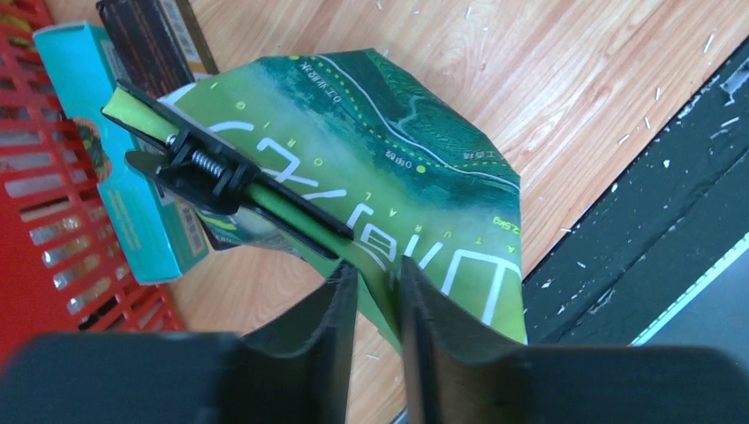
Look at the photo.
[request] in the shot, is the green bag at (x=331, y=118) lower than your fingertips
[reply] no
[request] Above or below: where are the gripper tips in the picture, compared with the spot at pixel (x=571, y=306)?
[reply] above
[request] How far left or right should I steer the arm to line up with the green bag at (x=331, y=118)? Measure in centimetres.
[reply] 2.1 centimetres left
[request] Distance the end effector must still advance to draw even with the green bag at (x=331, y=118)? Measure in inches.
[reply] about 2.4 inches
